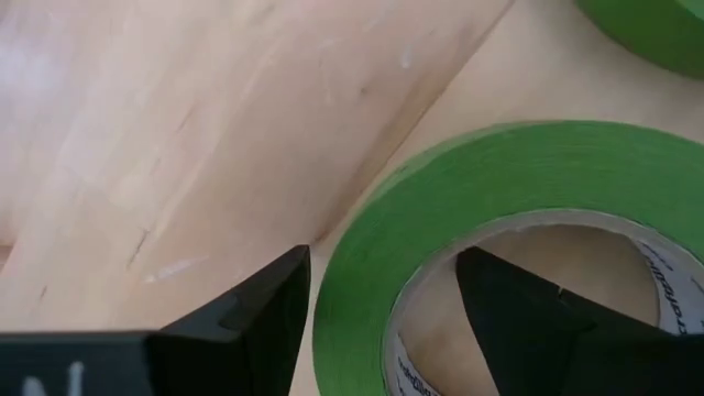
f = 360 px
What left-right and up-down translation of the end effector aligns it with the green tape roll at 619,169, leaving depth alone?
Answer: Right 4.2 cm; up 3.8 cm
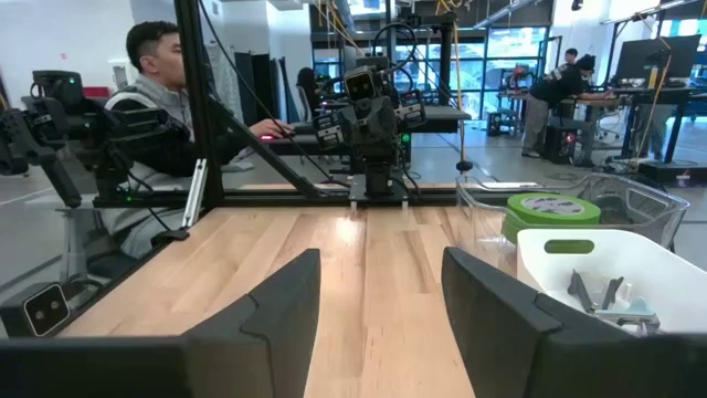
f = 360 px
What left-right and up-down translation of the end effector aligns it with the white bin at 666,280, leaving depth alone?
Answer: Right 31.0 cm; down 14.6 cm
